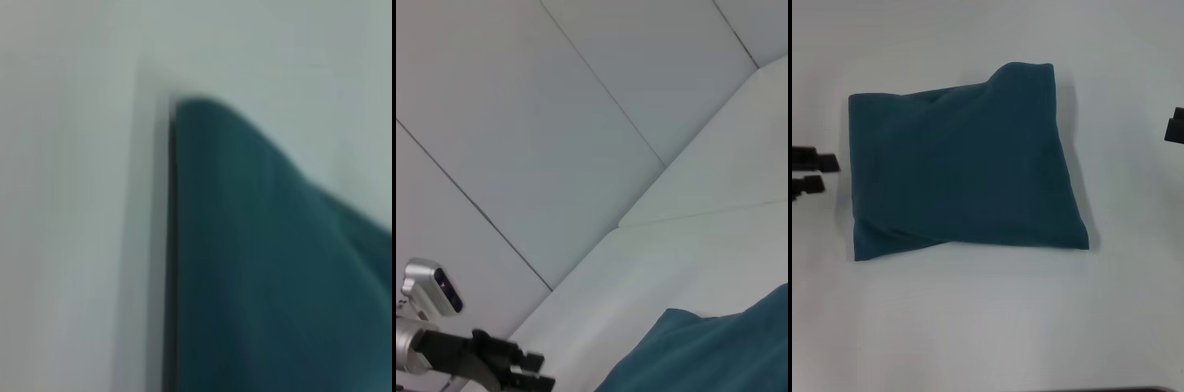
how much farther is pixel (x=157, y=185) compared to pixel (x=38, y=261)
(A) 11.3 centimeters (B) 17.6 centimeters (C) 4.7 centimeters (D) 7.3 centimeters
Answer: (C)
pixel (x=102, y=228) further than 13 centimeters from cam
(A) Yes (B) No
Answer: (A)
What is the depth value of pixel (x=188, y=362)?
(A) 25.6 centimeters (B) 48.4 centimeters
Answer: (A)
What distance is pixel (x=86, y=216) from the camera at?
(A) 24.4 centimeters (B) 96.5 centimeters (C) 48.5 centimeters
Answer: (A)
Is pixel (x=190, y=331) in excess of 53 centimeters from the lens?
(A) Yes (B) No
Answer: (B)
